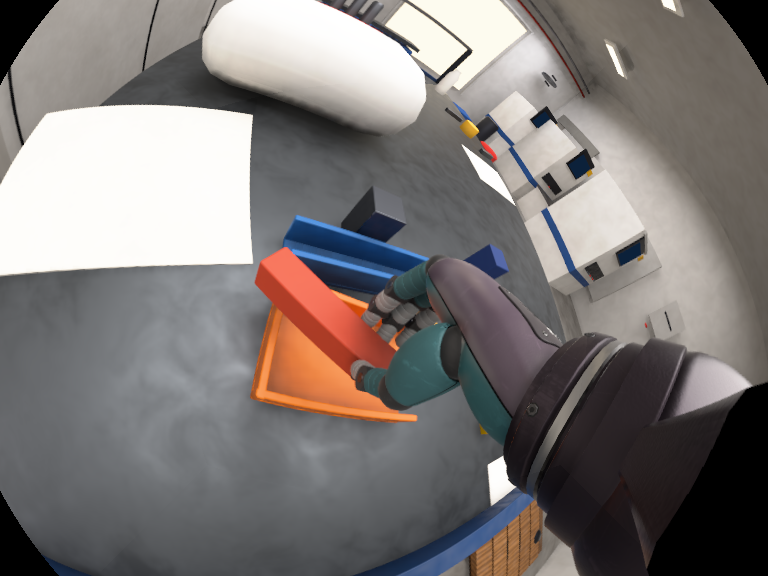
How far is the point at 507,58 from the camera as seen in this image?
420.3 centimetres

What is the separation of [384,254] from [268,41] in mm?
420

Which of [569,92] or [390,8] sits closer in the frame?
[390,8]

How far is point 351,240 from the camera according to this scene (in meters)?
0.327

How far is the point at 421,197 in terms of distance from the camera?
0.574 metres

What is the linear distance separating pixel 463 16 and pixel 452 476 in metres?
7.075

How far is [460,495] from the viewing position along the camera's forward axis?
0.986 ft

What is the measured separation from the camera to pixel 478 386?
0.077 m

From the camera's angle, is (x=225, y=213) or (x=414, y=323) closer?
(x=414, y=323)

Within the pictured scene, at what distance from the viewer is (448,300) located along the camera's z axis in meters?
0.108

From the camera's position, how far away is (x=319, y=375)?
26.7 centimetres

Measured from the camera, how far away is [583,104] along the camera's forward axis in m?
4.604

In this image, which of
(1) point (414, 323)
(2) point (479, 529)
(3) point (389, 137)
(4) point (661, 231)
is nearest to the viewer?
(1) point (414, 323)

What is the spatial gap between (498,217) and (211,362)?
942mm

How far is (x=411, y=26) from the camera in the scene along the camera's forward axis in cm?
361.3

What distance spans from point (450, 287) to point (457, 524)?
0.403 metres

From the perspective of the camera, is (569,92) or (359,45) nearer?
(359,45)

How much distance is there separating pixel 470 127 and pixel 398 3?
5.261 metres

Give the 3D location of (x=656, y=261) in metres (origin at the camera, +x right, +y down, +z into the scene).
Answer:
(5.435, -0.529, 3.162)

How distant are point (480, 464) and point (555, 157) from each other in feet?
19.444

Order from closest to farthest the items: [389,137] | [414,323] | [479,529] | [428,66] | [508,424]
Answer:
[508,424]
[414,323]
[479,529]
[389,137]
[428,66]

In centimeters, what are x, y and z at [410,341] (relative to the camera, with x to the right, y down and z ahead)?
(1.1, 2.3, 10.8)

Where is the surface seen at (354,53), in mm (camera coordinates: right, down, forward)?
(-52, -412, 328)
